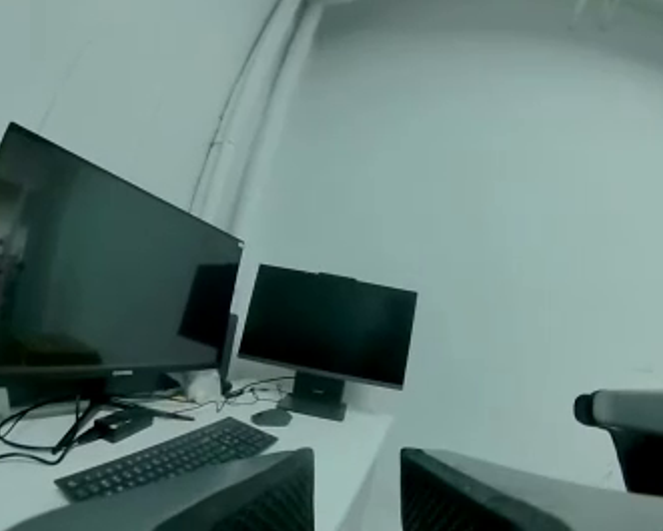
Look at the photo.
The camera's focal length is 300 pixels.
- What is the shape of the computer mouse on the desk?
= The mouse has a rounded, oval shape.
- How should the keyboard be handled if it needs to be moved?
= It should be gripped firmly by its edges, without pressing the keys or pulling on any nearby cables.
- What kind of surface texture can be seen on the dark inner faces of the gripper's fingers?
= The dark inner faces of the fingers have a ridged texture.
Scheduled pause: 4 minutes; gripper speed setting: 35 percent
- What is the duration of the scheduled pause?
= 4 minutes
- Less than 7 inches between the lens and the keyboard at (165, 459)? Write 1 for yes and 0 for no.
= 0
